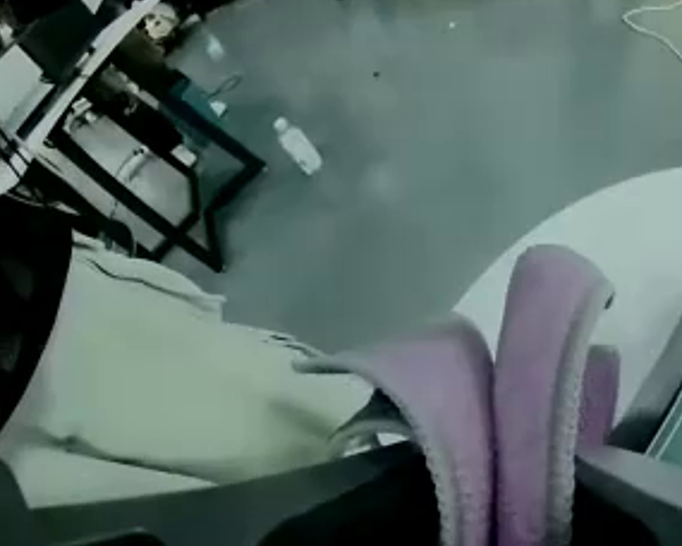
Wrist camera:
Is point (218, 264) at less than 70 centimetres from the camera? Nope
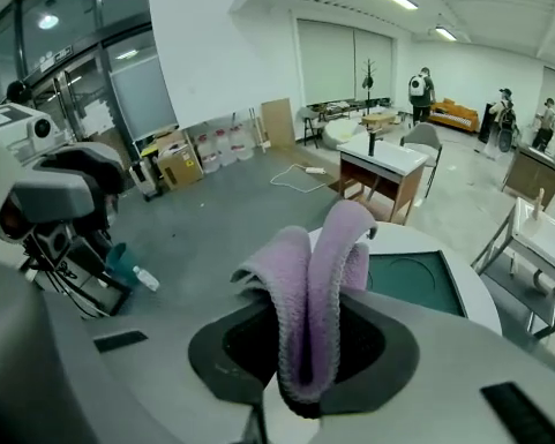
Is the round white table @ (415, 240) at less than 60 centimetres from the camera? Yep
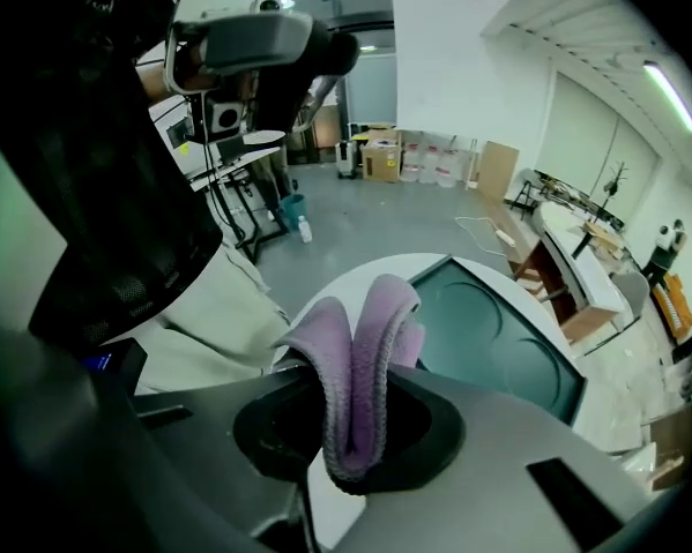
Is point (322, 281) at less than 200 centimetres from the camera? Yep
